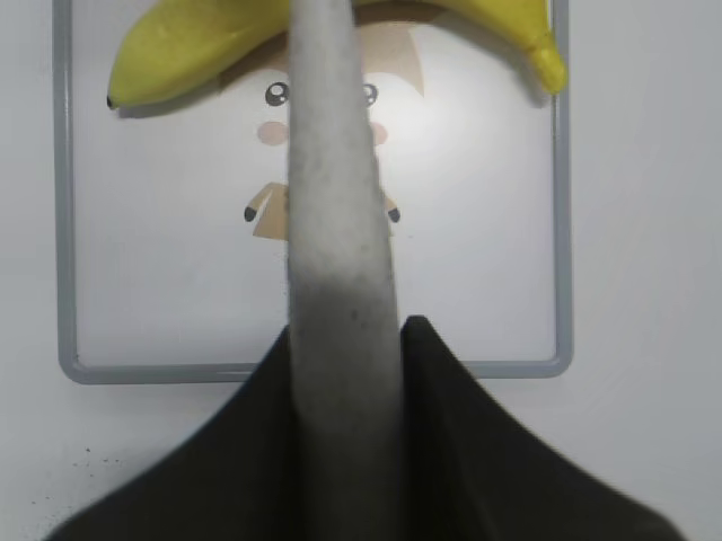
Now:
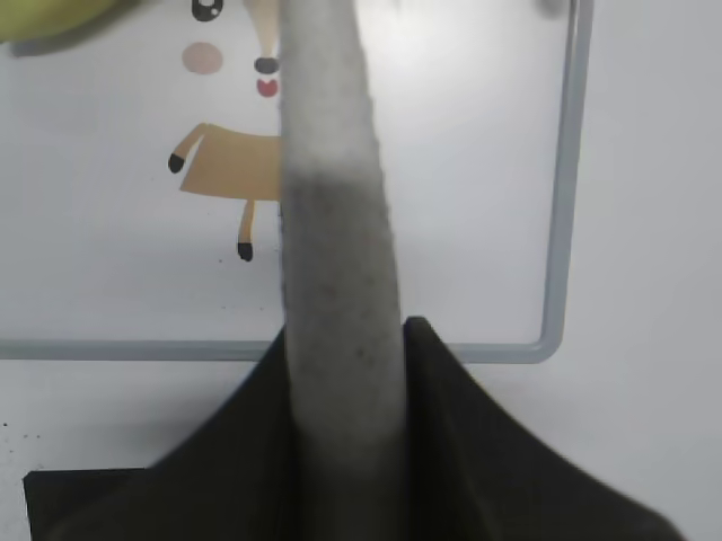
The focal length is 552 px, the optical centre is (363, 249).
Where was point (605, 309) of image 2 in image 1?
[605, 327]
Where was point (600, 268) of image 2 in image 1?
[598, 292]
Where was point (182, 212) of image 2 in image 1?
[252, 254]
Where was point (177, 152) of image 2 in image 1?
[251, 205]
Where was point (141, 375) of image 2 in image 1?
[211, 399]
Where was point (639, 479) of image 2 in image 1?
[650, 482]
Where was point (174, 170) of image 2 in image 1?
[248, 219]
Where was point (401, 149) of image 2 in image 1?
[429, 198]
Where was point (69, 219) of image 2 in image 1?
[160, 262]
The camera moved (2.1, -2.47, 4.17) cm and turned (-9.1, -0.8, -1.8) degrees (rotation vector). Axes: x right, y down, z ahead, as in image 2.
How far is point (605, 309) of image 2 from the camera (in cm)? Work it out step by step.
In image 1: (605, 327)
Lens distortion: small
Without the rotation = (605, 327) rotated by (9.1, 0.8, 1.8) degrees = (610, 247)
Disparity in y = 247 − 309 = -62 px
Pixels from centre = 247 − 249 = -2 px
Depth = (focal length × move down − pixels from centre × move ahead) / disparity = (552 × (-2.47) − (-2) × 4.17) / (-62) = (-1363.44 − (-8.34)) / (-62) = -1355.1 / (-62) = 21.9 cm
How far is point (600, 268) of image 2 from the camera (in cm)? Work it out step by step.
In image 1: (598, 292)
Lens distortion: small
Without the rotation = (598, 292) rotated by (9.1, 0.8, 1.8) degrees = (607, 212)
Disparity in y = 212 − 268 = -56 px
Pixels from centre = 212 − 249 = -37 px
Depth = (focal length × move down − pixels from centre × move ahead) / disparity = (552 × (-2.47) − (-37) × 4.17) / (-56) = (-1363.44 − (-154.29)) / (-56) = -1209.15 / (-56) = 21.6 cm
